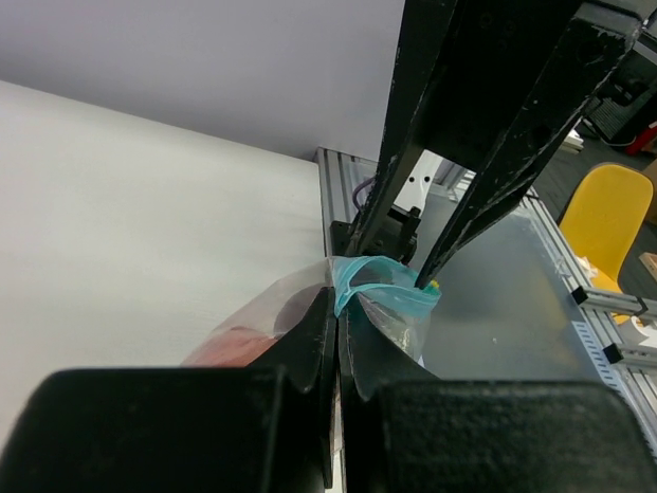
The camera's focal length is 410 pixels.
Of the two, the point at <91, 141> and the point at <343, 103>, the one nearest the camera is the point at <91, 141>.
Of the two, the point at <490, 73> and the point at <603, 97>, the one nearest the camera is the point at <490, 73>.
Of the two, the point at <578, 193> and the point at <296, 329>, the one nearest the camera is the point at <296, 329>.
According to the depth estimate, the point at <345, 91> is seventy-four centimetres from the camera.
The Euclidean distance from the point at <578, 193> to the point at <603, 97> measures three hundred sixty-one centimetres.
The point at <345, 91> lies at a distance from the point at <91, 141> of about forty-two centimetres.
